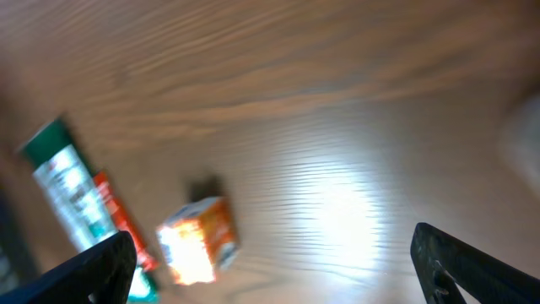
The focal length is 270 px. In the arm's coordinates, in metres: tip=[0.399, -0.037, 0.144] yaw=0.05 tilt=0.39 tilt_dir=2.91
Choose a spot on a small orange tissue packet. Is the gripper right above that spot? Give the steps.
Small orange tissue packet: pixel (197, 239)
Going straight down, the gripper lands at: (336, 138)
Gap right in the picture ≈ -0.117 m
Gap up in the picture ≈ -0.103 m
Picture right, in the arm's axes = (cos(yaw), sin(yaw)) = (cos(0.05), sin(0.05)) = (0.999, 0.050)
Picture up, in the arm's axes = (-sin(yaw), cos(yaw)) = (-0.050, 0.999)
Move = gap right × picture right + gap up × picture up = -0.117 × (0.999, 0.050) + (-0.103) × (-0.050, 0.999) = (-0.112, -0.109) m
Goal = tip + move = (0.399, -0.037) + (-0.112, -0.109) = (0.287, -0.146) m
Length of the move = √((-0.112)² + (-0.109)²) = 0.156 m
Lined up (within 0.02 m)? 0.156 ≥ 0.02, so no
